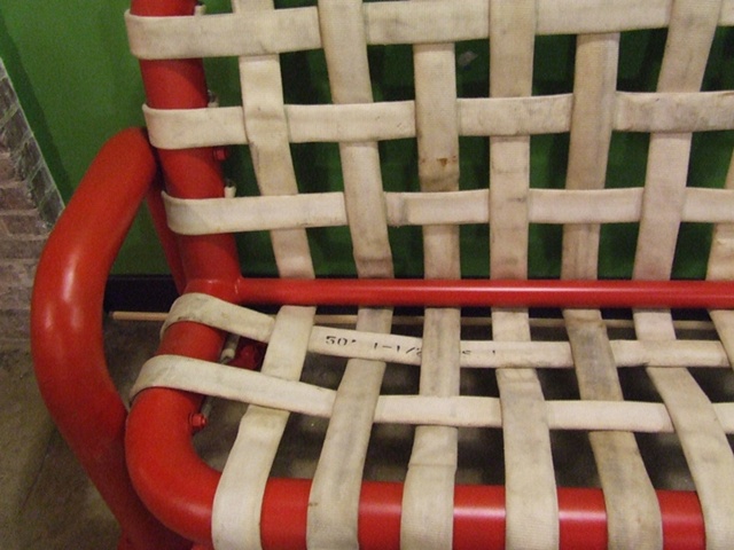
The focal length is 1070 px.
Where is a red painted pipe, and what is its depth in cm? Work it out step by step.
Pixel: (83, 325)
Edges: (103, 147), (120, 545)
Size in the image = sqrt((120 - 103)**2 + (545 - 147)**2) = 398 px
Physical size ~ 54.1 cm
Depth = focal length * physical size / size in the image = 1070 * 54.1 / 398 = 145.4 cm
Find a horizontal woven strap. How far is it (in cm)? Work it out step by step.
Pixel: (470, 350)
Edges: (168, 322), (727, 363)
Size in the image = sqrt((727 - 168)**2 + (363 - 322)**2) = 561 px
Physical size ~ 85.3 cm
Depth = focal length * physical size / size in the image = 1070 * 85.3 / 561 = 162.7 cm
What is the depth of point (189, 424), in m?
1.519
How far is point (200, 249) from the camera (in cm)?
168.9
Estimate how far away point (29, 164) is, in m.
1.901
